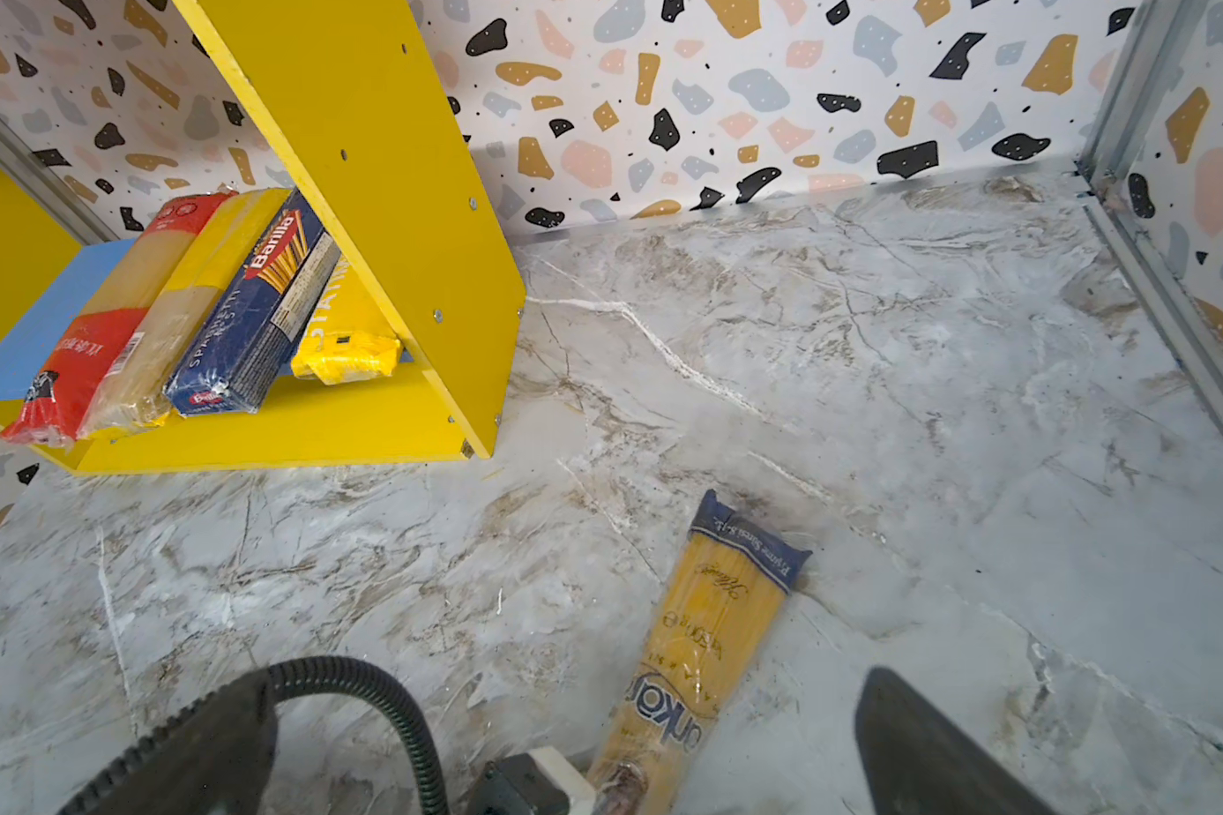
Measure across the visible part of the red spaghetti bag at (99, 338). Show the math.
True size ≈ 26.1 cm
Edge pixels: (32, 444), (190, 196)
Size in the image = √((190 − 32)² + (444 − 196)²) = 294 px
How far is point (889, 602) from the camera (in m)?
0.379
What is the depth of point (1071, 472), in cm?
39.6
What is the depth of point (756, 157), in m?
0.636
